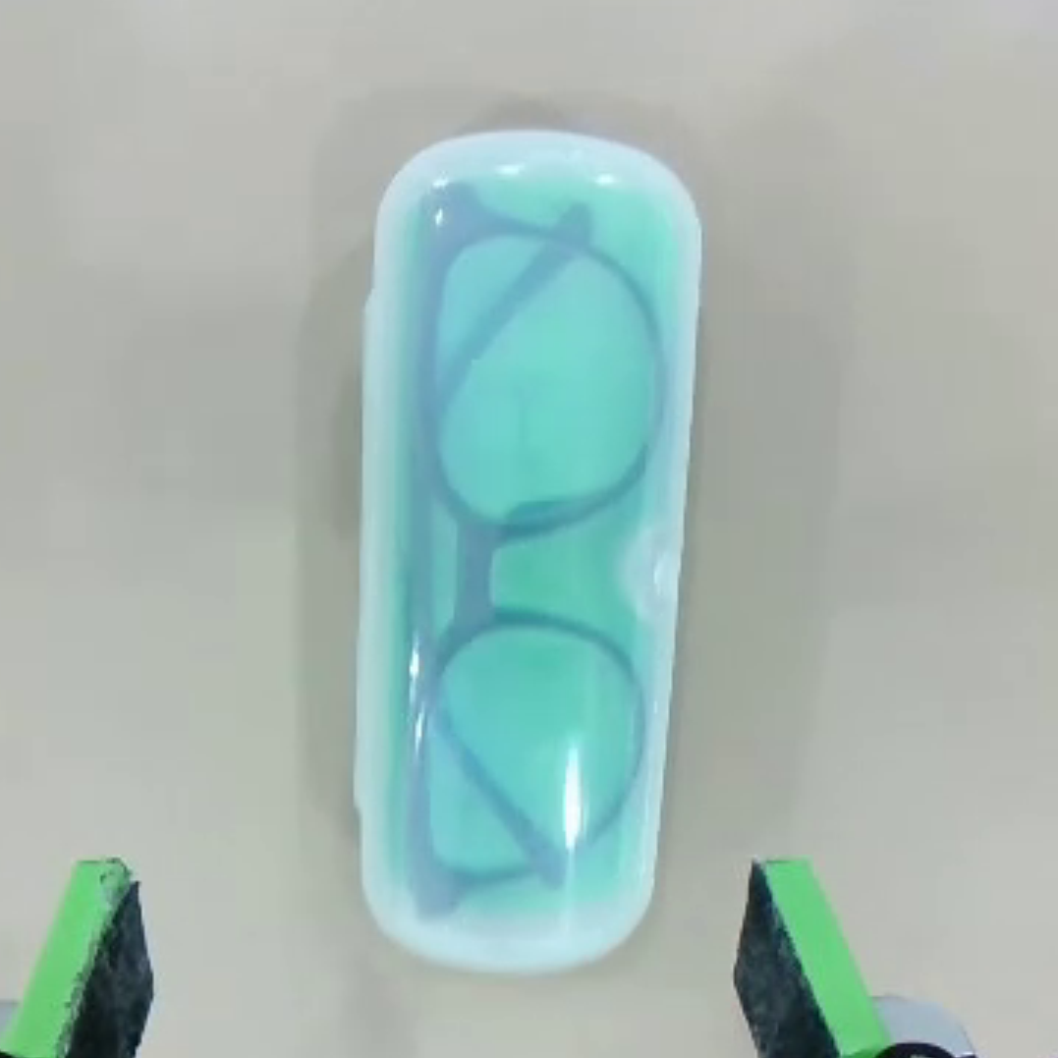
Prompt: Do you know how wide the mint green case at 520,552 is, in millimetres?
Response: Best guess: 65 millimetres.

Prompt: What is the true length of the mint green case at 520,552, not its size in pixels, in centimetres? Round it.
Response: Approximately 18 centimetres.

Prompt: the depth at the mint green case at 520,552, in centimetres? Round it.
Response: 20 centimetres or so.

